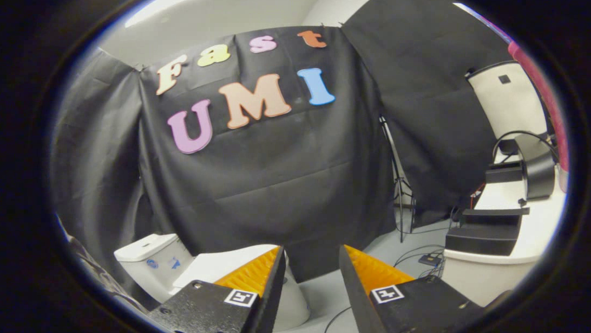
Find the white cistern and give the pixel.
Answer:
[149,261]

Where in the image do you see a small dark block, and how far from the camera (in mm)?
(429, 259), 483 mm

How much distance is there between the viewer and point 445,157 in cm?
73.3

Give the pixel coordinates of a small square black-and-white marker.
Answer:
(241, 298)

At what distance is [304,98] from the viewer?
3.035 feet

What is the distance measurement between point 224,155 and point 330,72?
2.848ft

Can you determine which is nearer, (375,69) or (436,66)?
(436,66)

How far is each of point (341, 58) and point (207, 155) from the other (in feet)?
3.67

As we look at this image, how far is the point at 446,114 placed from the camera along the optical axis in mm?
651

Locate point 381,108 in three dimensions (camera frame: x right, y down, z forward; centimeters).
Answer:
(57.7, -46.2, 103.3)

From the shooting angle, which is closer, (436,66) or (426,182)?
(436,66)

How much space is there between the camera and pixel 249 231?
2.653 ft

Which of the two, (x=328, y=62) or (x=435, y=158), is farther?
(x=328, y=62)

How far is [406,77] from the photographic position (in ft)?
2.57

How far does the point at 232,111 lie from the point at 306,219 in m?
0.77

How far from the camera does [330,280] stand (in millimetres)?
678

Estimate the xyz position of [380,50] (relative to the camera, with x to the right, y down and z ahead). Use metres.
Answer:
(0.557, -0.949, 0.839)

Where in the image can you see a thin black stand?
[402,193]

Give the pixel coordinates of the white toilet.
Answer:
[288,301]

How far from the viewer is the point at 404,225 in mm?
941

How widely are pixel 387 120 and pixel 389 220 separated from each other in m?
0.79

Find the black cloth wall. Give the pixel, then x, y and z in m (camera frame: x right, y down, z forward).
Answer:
[267,188], at (-0.140, 0.121, 0.839)

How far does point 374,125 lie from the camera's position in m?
1.01
